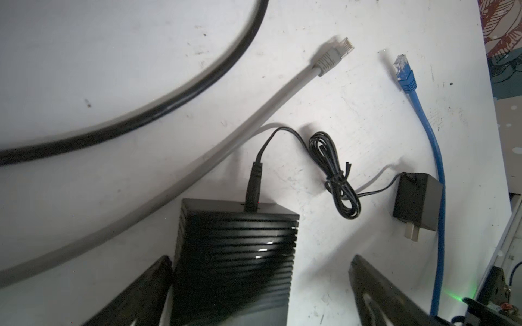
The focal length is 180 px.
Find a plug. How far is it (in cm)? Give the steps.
Pixel: (419, 193)
Endpoints: (411, 239), (422, 173)
Size in the image = sqrt((422 - 411)^2 + (239 - 173)^2) = 67 px
Actual size ≈ 6.6 cm
Distance from the camera = focal length * actual size / size in the image = 180 * 6.6 / 67 = 17.7 cm
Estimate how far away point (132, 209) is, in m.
0.097
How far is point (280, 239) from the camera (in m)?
0.103
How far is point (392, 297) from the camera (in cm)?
6.6
